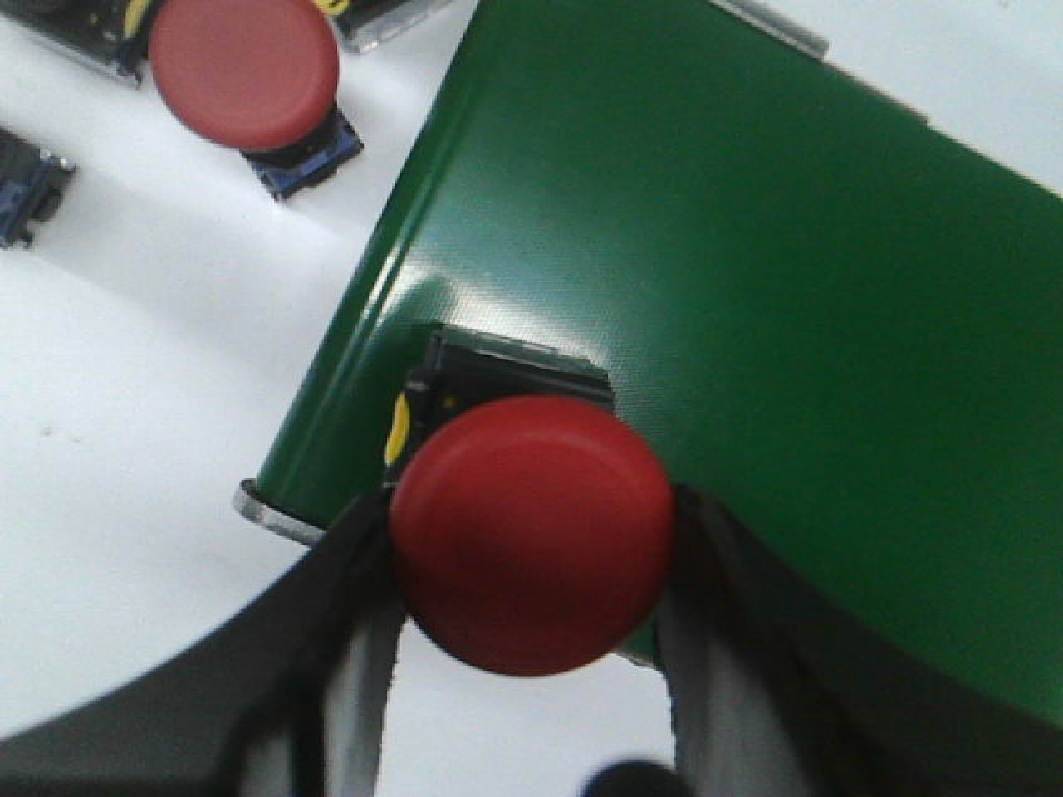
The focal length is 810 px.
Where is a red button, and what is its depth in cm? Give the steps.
Location: (244, 70)
Endpoints: (155, 75), (338, 75)
Apparent span = 338 - 155 = 183 px
Actual span ~ 3.7 cm
Depth = focal length * actual span / apparent span = 810 * 3.7 / 183 = 16.4 cm
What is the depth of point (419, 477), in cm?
11.4
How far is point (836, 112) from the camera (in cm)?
19.9
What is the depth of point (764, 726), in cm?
8.4
